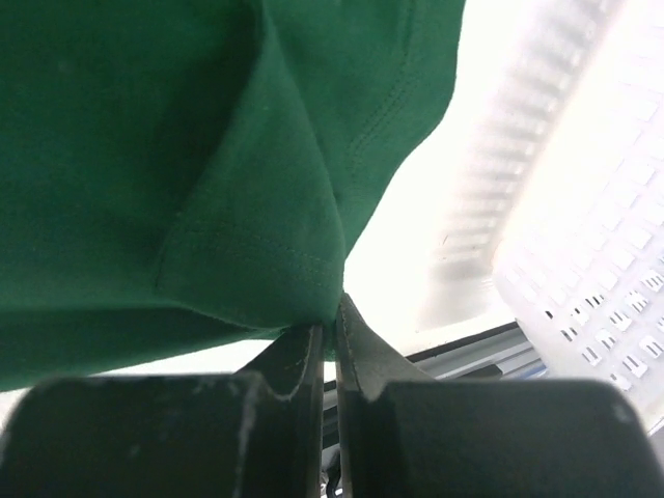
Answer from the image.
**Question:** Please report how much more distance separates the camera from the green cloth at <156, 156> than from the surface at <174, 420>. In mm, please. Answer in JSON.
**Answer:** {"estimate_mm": 78}

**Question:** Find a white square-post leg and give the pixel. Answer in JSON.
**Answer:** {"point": null}

